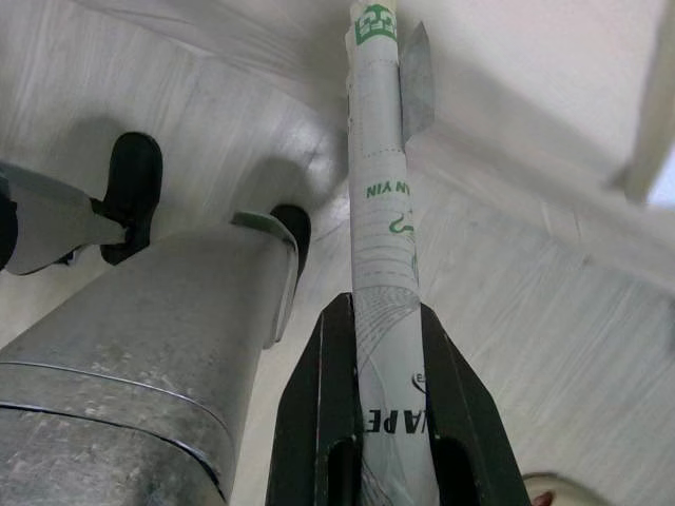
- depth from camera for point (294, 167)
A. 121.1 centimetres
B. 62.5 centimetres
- B. 62.5 centimetres
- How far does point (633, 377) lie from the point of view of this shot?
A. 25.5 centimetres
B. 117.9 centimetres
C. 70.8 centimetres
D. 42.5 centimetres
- C. 70.8 centimetres
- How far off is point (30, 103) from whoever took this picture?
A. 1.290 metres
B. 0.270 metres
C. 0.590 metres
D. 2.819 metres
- C. 0.590 metres
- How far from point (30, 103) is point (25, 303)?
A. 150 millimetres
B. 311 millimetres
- B. 311 millimetres
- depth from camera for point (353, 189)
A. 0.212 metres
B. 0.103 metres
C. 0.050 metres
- B. 0.103 metres
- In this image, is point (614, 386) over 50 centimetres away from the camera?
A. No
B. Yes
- B. Yes
